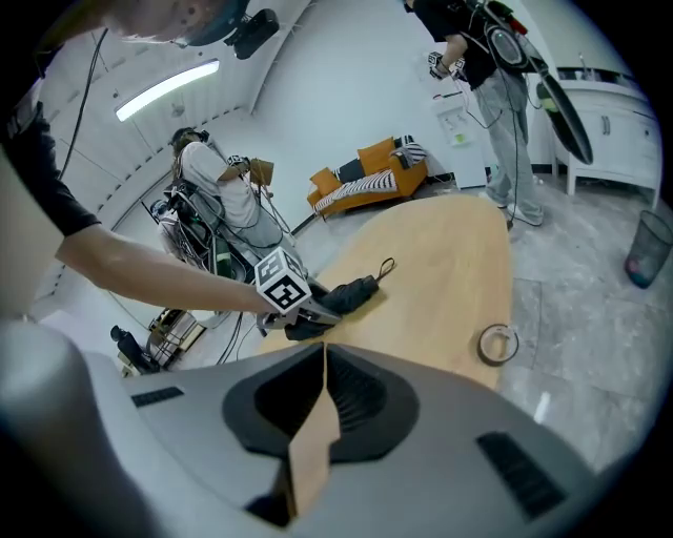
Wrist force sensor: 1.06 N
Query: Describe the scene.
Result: A bright white room has a light wooden table in the middle, with a roll of tape and a dark folded item on it. An arm with a marker cube at the wrist reaches over the table, and other people wearing equipment stand nearby. A sofa with striped fabric is against the back wall.
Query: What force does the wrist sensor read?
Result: 1.06 N
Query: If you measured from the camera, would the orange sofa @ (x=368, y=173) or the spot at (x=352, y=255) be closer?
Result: the spot at (x=352, y=255)
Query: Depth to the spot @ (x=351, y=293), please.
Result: about 0.32 m
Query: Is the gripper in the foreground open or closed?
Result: The gripper in the foreground looks closed, or nearly so.
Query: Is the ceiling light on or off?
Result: The ceiling light is on.
